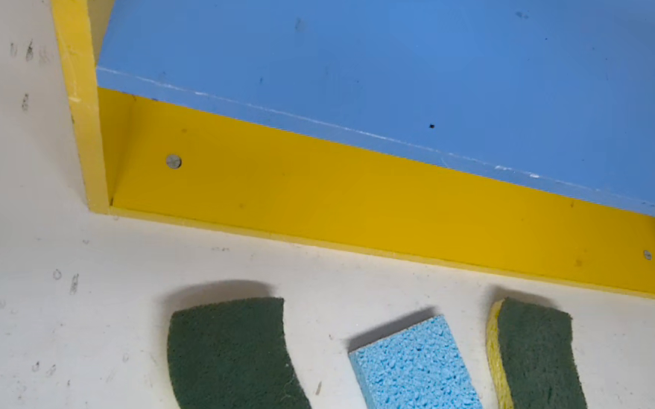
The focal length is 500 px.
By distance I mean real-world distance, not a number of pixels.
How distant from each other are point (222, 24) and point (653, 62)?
299mm

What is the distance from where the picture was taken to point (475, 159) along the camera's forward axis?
0.25 m

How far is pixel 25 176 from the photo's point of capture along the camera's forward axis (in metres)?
0.32

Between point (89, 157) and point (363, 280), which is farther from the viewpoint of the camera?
point (363, 280)

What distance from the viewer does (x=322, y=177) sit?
373 mm

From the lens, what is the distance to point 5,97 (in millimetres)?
333

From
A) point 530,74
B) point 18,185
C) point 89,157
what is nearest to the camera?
point 89,157

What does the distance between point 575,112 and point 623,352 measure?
0.24 metres

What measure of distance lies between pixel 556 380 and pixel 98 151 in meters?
0.33

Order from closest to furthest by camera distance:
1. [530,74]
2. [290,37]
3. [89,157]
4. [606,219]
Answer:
[290,37], [89,157], [530,74], [606,219]

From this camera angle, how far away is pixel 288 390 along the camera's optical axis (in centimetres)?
29.8

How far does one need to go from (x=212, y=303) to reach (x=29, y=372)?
0.332 ft

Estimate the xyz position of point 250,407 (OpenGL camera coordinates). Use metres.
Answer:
(-0.042, -0.107, -0.287)

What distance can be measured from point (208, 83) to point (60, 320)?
0.553 ft

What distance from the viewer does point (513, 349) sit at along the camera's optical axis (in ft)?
1.17

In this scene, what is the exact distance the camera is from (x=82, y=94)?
217 millimetres

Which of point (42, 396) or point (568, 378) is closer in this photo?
point (42, 396)

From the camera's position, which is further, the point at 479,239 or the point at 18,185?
the point at 479,239

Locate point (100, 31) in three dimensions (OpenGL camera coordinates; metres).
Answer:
(-0.086, 0.062, -0.200)

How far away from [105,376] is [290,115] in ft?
0.59

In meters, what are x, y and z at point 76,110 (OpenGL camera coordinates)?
(-0.108, 0.038, -0.227)

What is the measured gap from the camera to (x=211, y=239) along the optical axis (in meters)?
0.34

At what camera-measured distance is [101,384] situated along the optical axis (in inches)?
11.47
